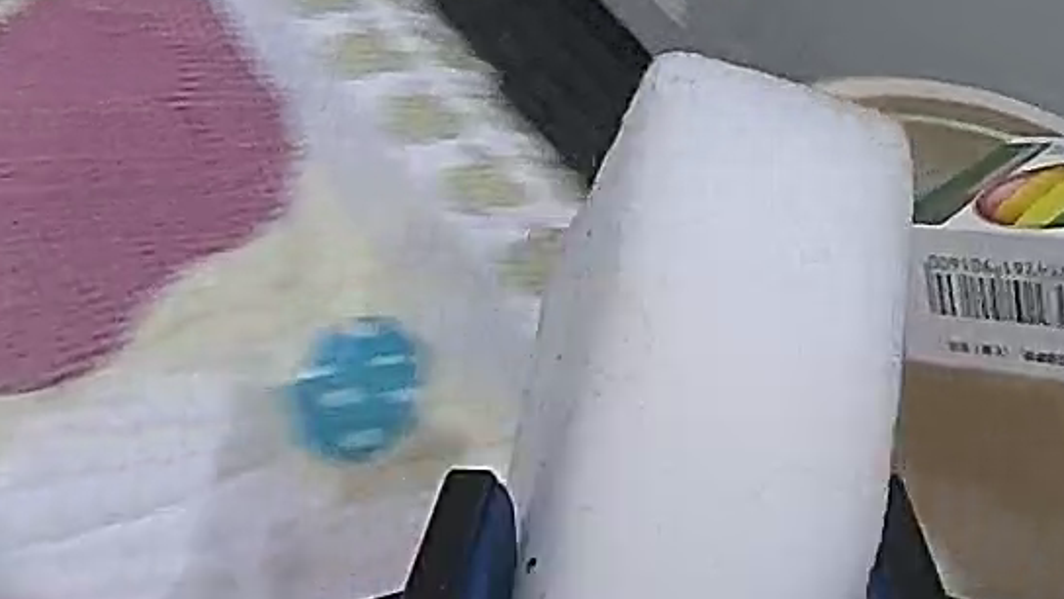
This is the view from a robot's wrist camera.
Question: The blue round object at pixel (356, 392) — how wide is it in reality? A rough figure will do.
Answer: 3 cm.

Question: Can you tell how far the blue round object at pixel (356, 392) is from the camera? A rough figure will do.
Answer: 25 cm.

